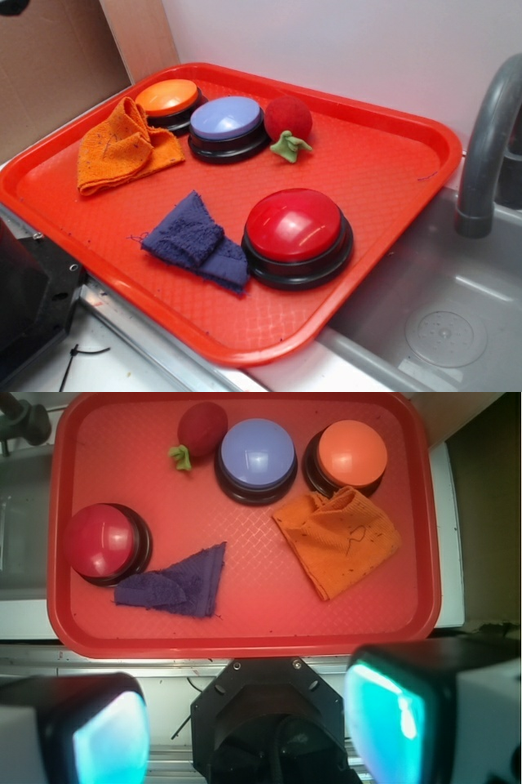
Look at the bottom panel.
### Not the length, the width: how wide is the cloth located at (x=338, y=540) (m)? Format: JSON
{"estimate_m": 0.093}

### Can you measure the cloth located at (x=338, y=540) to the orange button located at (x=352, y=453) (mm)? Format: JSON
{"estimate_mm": 84}

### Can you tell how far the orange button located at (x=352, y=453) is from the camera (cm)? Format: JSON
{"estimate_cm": 25.3}

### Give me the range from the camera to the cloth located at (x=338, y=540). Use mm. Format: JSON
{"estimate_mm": 263}

